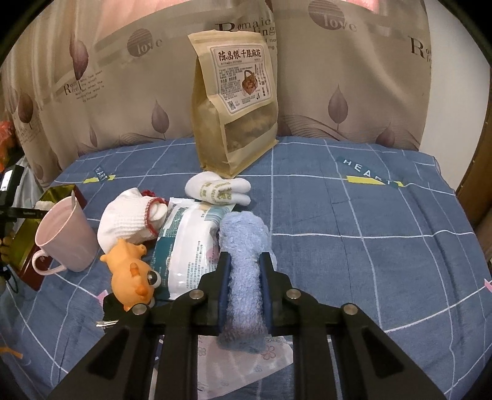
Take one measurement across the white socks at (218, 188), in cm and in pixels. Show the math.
Real span ~ 8.3 cm
Edges: (187, 182), (247, 195)
Span in pixels = sqrt((247 - 187)**2 + (195 - 182)**2) = 61 px
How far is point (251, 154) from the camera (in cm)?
33.1
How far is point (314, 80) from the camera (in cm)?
31.9
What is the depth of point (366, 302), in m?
0.15
